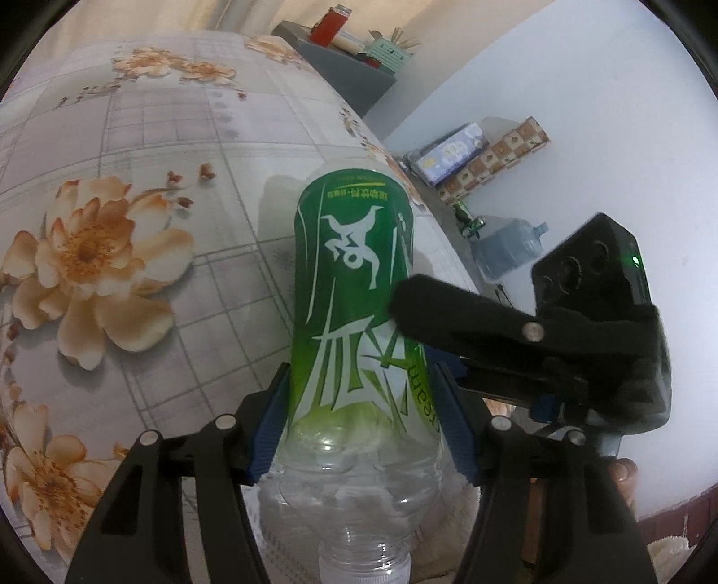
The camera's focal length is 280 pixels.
What is the distance between the camera and the spot at <509, 190>? Reply in plain English.
The camera is separated from the spot at <509, 190> by 4.0 ft.
What is the distance between the camera and the spot at <494, 241>? Reply in plain English.
The camera is separated from the spot at <494, 241> by 4.2 ft.
What is the distance between the camera and the spot at <513, 259>? Reply in plain English.
The camera is separated from the spot at <513, 259> by 4.1 ft.
What is the distance between the camera and the spot at <206, 191>? Reply in plain English.
The camera is separated from the spot at <206, 191> by 0.5 ft.
What is the distance between the camera and the spot at <565, 363>? Reply in plain English.
The camera is separated from the spot at <565, 363> by 0.2 ft.
What is the distance between the camera and the spot at <444, 187>? Reply in plain English.
The camera is separated from the spot at <444, 187> by 4.6 ft.
